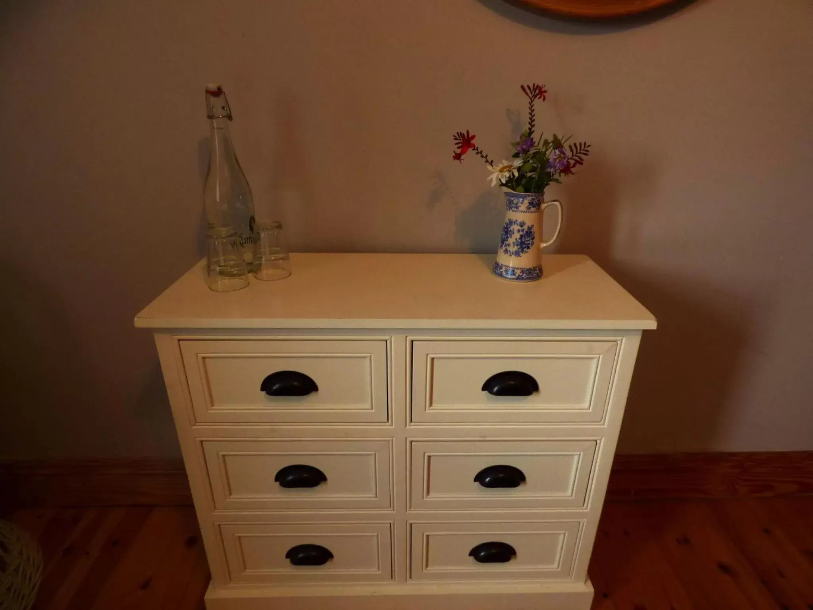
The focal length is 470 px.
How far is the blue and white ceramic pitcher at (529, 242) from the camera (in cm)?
98.6
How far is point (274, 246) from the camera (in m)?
1.02
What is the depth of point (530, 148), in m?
0.97
